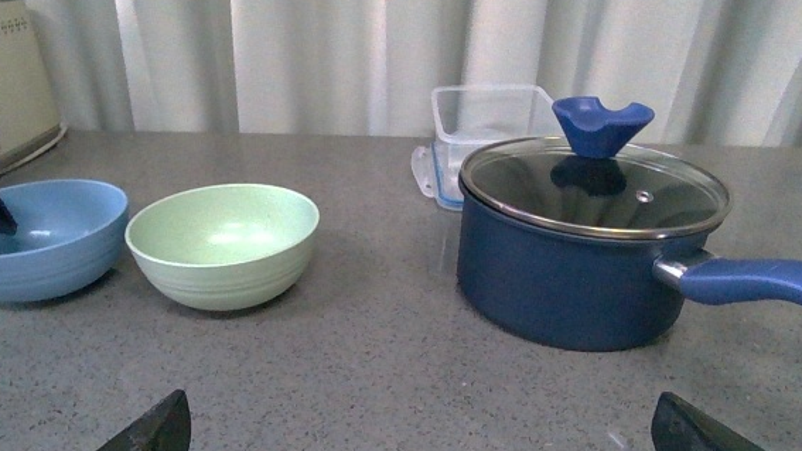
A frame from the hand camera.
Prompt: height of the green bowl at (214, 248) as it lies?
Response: 57 mm

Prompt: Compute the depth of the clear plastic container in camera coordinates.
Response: 739 mm

